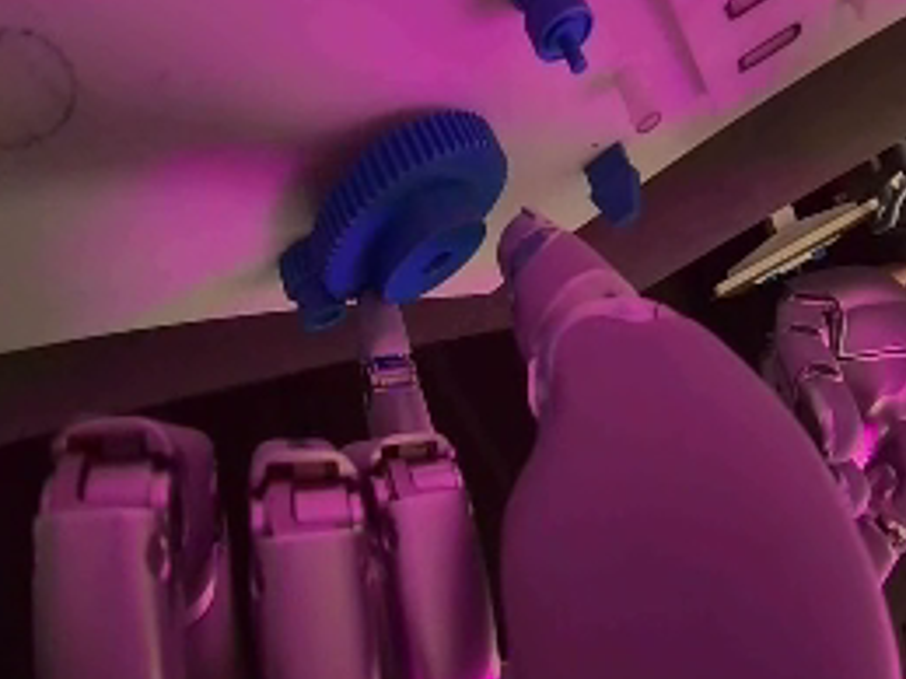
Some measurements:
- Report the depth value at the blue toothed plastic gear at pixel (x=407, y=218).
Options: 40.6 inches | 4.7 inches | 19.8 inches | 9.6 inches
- 4.7 inches
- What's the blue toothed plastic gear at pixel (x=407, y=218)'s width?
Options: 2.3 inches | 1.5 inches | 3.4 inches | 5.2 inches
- 1.5 inches
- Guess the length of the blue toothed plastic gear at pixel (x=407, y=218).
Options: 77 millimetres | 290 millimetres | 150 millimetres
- 77 millimetres
